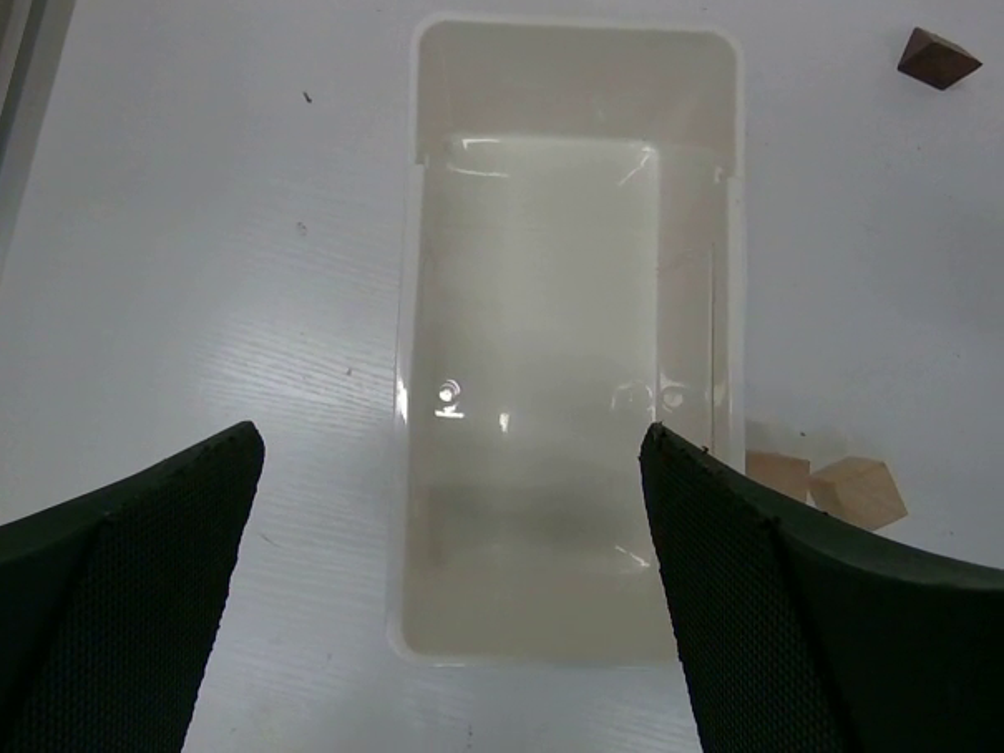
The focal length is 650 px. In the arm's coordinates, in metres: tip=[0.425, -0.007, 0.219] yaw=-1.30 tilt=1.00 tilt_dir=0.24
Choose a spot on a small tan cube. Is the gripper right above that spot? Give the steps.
Small tan cube: at (855, 488)
Going straight down, the gripper lands at: (445, 435)
Offset right in the picture ≈ 0.207 m
Offset up in the picture ≈ -0.026 m
Picture right, in the arm's axes = (cos(yaw), sin(yaw)) = (cos(-1.30), sin(-1.30)) = (0.267, -0.964)
Picture up, in the arm's axes = (-sin(yaw), cos(yaw)) = (0.964, 0.267)
Move = offset right × picture right + offset up × picture up = 0.207 × (0.267, -0.964) + (-0.026) × (0.964, 0.267) = (0.030, -0.206) m
Target = tip + move = (0.425, -0.007) + (0.030, -0.206) = (0.455, -0.213) m
Length of the move = √(0.030² + (-0.206)²) = 0.208 m
Lined up (within 0.02 m)? 0.208 ≥ 0.02, so no
